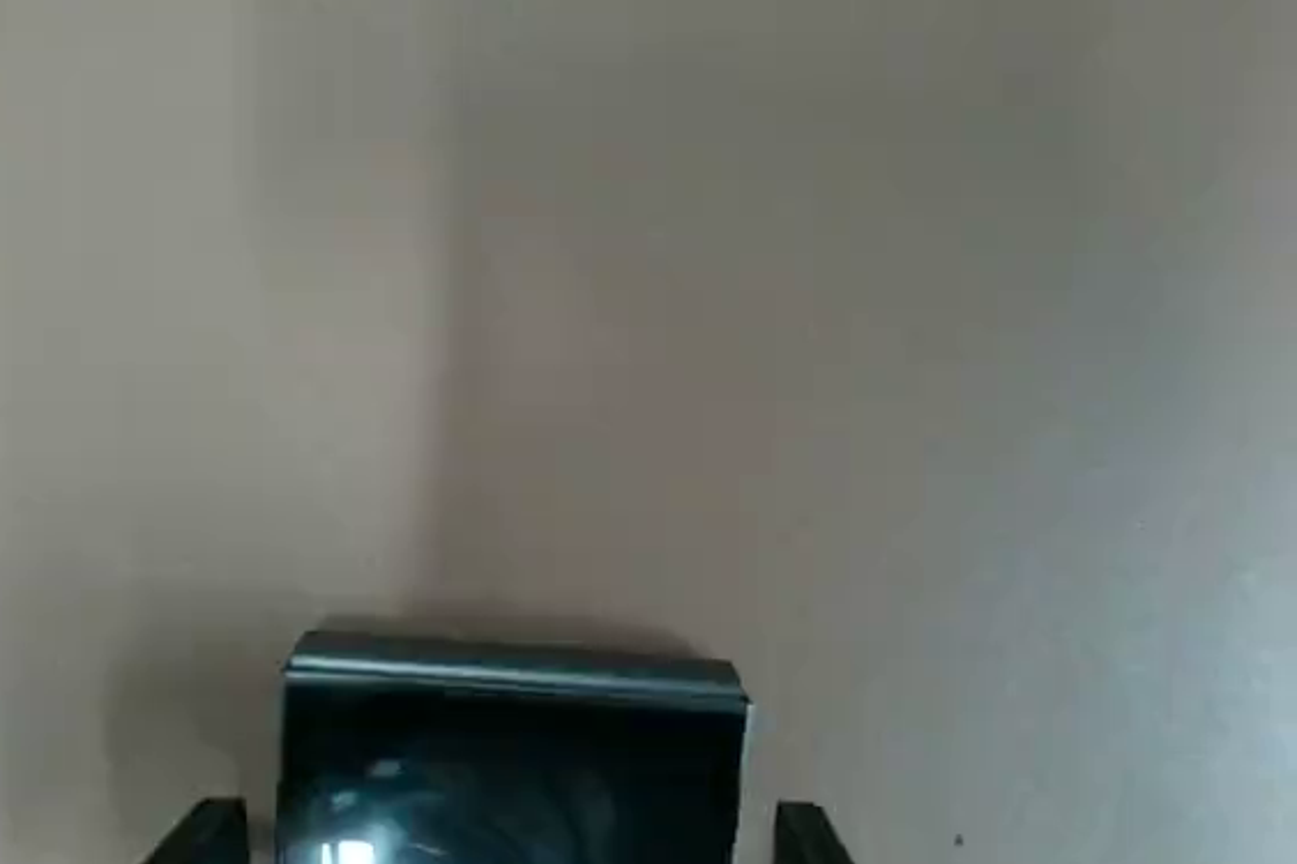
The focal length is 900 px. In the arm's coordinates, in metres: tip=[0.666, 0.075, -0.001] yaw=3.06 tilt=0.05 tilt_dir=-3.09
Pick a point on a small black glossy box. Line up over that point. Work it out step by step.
Small black glossy box: pixel (496, 846)
Where the gripper would land: (516, 814)
Error right in the image ≈ -0.002 m
Error up in the image ≈ 0.006 m, after correcting for the viewing angle (in raw pixels, the point is below the landing spot)
Image right, in the arm's axes = (cos(yaw), sin(yaw)) = (cos(3.06), sin(3.06)) = (-0.997, 0.082)
Image up, in the arm's axes = (-sin(yaw), cos(yaw)) = (-0.082, -0.997)
Move = error right × image right + error up × image up = -0.002 × (-0.997, 0.082) + 0.006 × (-0.082, -0.997) = (0.002, -0.006) m
Target = tip + move = (0.666, 0.075) + (0.002, -0.006) = (0.668, 0.069) m
Distance to move = √(0.002² + (-0.006)²) = 0.006 m
Lined up before the move (within 0.02 m)? 0.006 < 0.02, so yes
